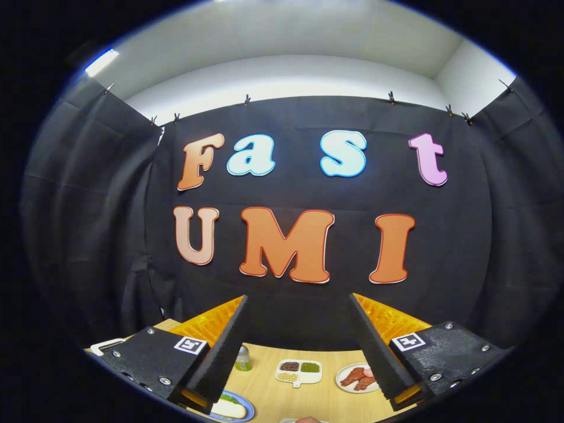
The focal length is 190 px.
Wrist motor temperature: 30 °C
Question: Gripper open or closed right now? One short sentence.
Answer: The gripper is open.

Question: What's farther from the viewpoint: the surface at (428, 149) or the small bottle at (243, 358)? Answer in a sentence.
Answer: Comparing the surface at (428, 149) with the small bottle at (243, 358), the object at greater depth is the surface at (428, 149).

Question: How far from the camera would you say the cloth wall at (299, 305) is? Answer in a sentence.
Answer: The cloth wall at (299, 305) lies at roughly 656 mm from the camera.

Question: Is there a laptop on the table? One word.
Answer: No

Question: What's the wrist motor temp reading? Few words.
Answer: 30 °C

Question: Does the surface at (155, 231) appear deeper in the image than the surface at (425, 308)? Return a boolean.
Answer: true

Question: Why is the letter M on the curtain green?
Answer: It's orange, not green.

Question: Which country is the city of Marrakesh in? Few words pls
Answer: Morocco

